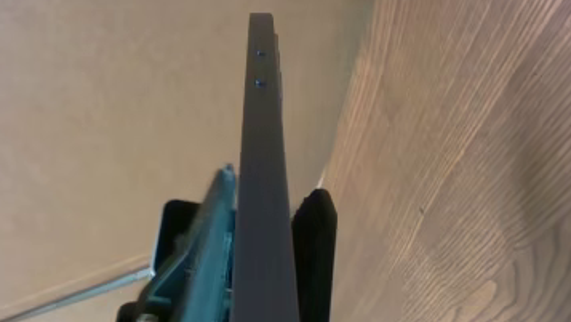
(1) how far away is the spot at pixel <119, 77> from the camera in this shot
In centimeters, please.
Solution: Estimated at 43.0 cm.
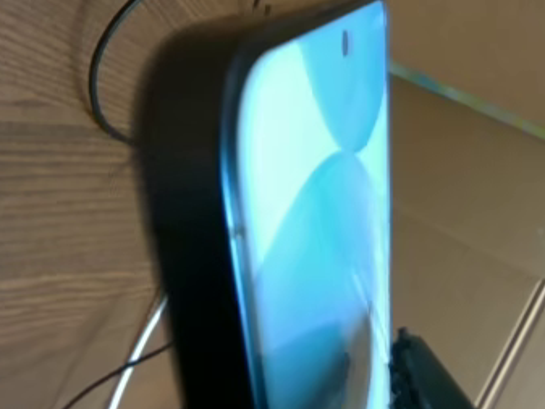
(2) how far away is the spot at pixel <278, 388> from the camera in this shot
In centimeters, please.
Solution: Estimated at 6.7 cm.
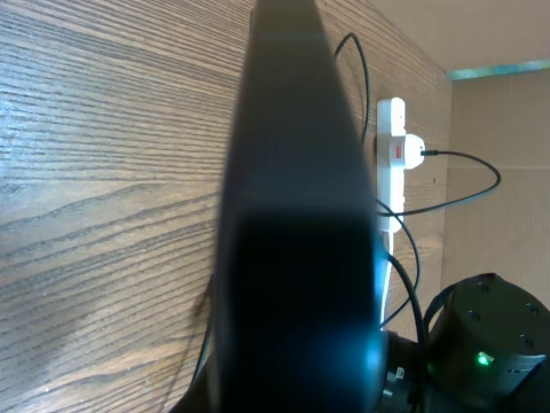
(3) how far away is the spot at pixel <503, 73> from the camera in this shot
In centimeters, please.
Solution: Estimated at 85.7 cm.
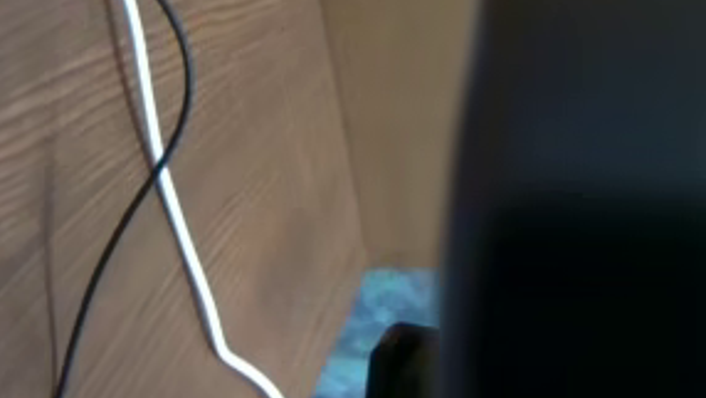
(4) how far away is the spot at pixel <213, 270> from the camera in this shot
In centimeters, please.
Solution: Estimated at 66.8 cm.
